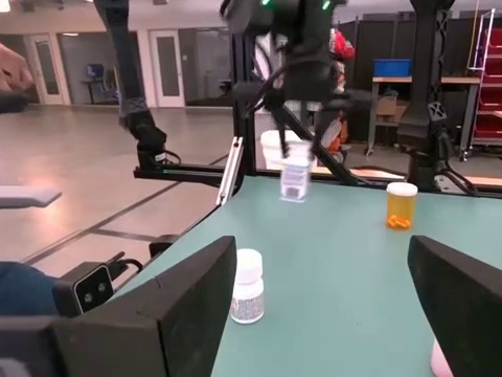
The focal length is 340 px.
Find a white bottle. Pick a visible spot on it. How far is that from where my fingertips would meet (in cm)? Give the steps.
Where the fingertips would meet: at (322, 247), depth ≈ 10.9 cm
White bottle: at (247, 312), depth ≈ 33.0 cm
Forward = object depth − fingertip depth = 33.0 − 10.9 = 22.1 cm
Right of the fingertips ≈ -5.1 cm
Down from the fingertips ≈ 10.1 cm
Straight-line distance = √(forward² + right² + down²) = √(22.1² + (-5.1)² + 10.1²) = 24.8 cm
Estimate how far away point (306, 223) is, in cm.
54.8
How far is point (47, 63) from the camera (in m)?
4.261
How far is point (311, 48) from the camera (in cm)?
39.8
